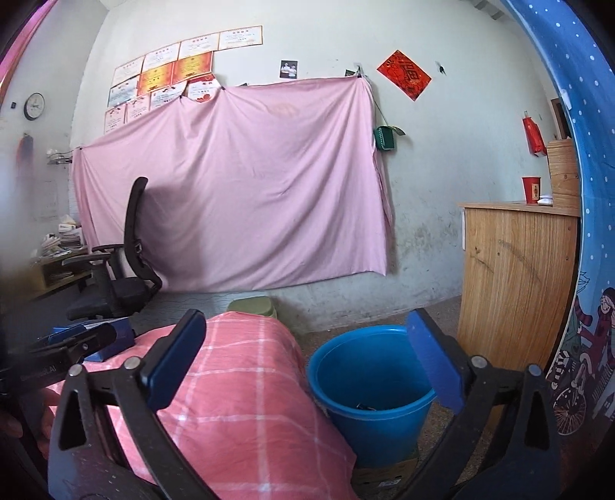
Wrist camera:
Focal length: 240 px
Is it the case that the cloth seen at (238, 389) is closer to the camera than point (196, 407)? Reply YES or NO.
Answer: NO.
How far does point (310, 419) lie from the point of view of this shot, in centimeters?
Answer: 26.1
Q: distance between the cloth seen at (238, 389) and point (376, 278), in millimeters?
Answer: 1165
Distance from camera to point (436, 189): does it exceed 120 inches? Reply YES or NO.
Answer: NO.
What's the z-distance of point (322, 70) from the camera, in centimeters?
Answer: 111.6
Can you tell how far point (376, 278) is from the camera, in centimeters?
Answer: 131.8
